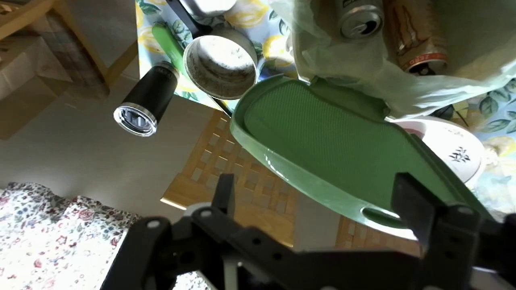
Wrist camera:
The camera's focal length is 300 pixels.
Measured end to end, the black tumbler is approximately 18.7 cm.
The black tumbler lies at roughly 63.4 cm from the camera.
